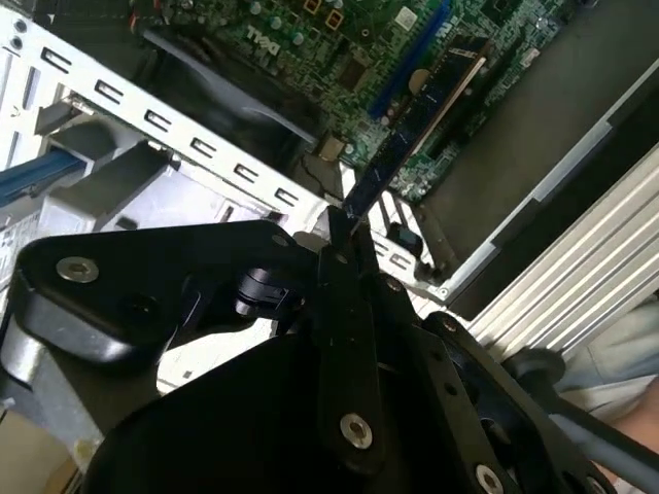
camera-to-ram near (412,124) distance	5.6 inches.
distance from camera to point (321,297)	3.6 inches.
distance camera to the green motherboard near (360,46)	12.1 inches.
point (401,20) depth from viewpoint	11.7 inches.
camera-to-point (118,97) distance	6.8 inches.
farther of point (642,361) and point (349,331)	Point (642,361).
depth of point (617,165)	7.5 inches.
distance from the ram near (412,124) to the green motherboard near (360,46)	7.7 inches.
